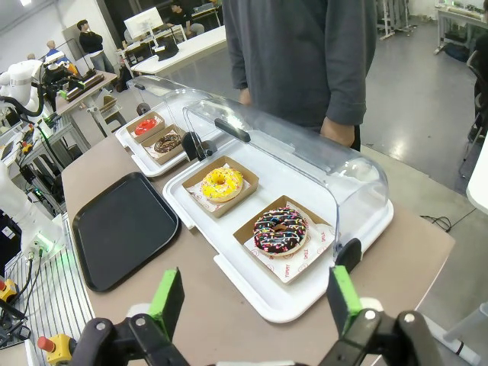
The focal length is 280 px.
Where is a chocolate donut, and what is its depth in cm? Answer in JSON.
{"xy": [280, 232], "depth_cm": 45.5}
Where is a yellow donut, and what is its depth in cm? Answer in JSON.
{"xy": [223, 183], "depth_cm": 60.4}
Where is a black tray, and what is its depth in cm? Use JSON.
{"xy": [123, 228], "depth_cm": 63.0}
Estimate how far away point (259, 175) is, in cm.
62.6
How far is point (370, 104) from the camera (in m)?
2.14
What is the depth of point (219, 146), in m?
0.71
